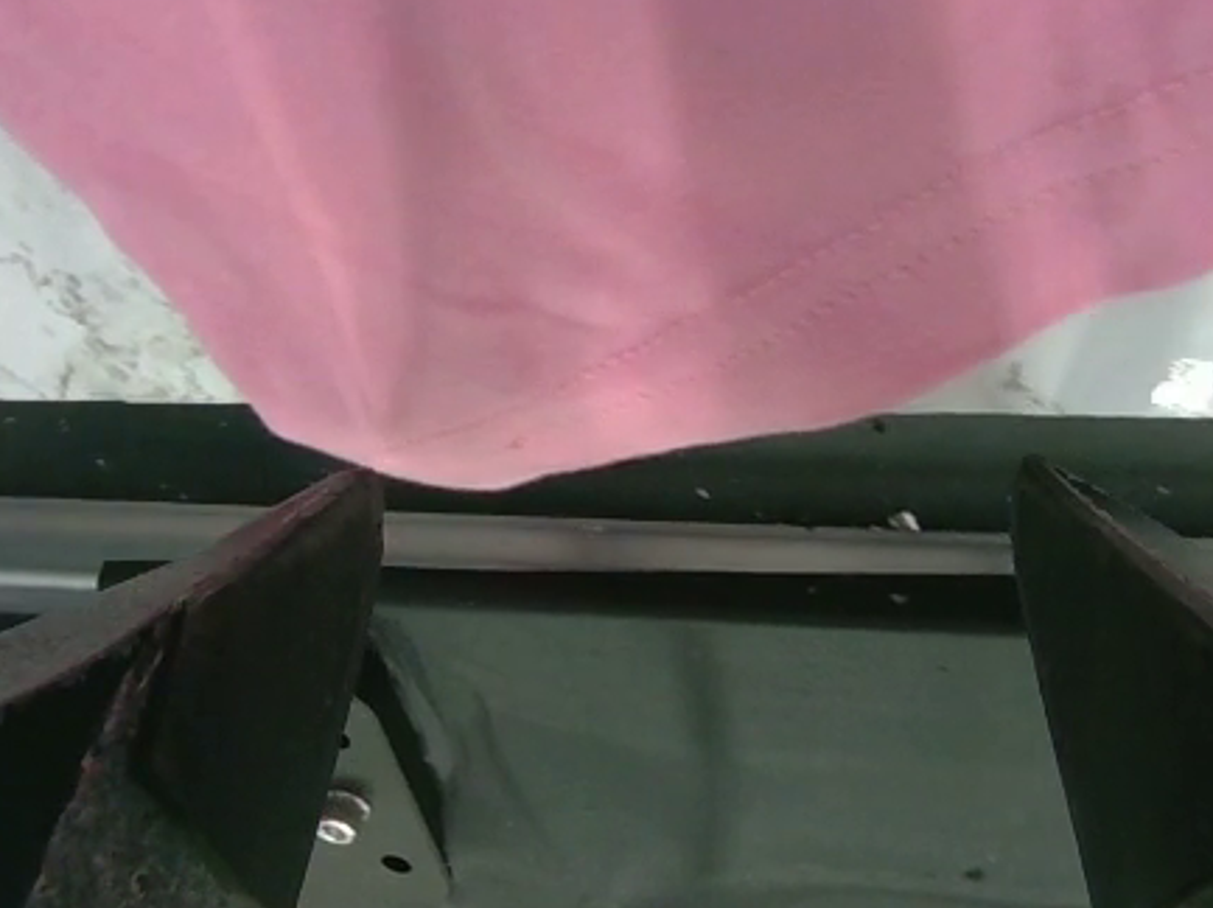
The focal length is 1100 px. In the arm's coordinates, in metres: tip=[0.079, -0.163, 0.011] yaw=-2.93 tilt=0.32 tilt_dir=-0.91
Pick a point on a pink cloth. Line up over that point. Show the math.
Pink cloth: at (578, 77)
Going straight down, the gripper lands at: (695, 478)
Gap right in the picture: about -0.012 m
Gap up in the picture: about 0.057 m
Picture right, in the arm's axes = (cos(yaw), sin(yaw)) = (cos(-2.93), sin(-2.93)) = (-0.978, -0.210)
Picture up, in the arm's axes = (-sin(yaw), cos(yaw)) = (0.210, -0.978)
Move = gap right * picture right + gap up * picture up = -0.012 * (-0.978, -0.210) + 0.057 * (0.210, -0.978) = (0.024, -0.053) m
Goal = tip + move = (0.079, -0.163) + (0.024, -0.053) = (0.103, -0.216) m
Length of the move = sqrt(0.024^2 + (-0.053)^2) = 0.058 m
Lined up before the move (within 0.02 m)? 0.058 >= 0.02, so no
